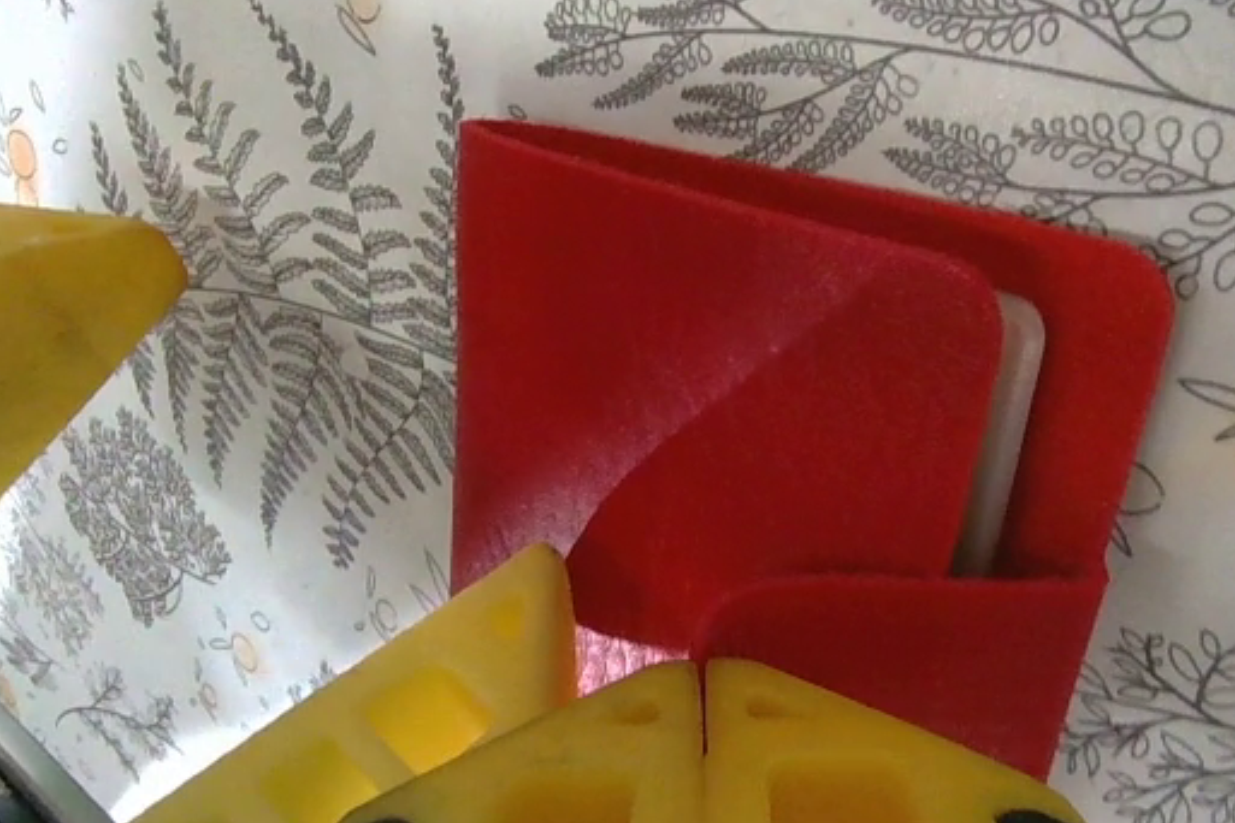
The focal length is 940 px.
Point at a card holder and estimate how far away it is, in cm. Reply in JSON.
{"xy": [728, 364], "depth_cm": 9.8}
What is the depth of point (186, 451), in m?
0.197
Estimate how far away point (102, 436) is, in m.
0.219
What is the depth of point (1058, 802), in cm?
6.4
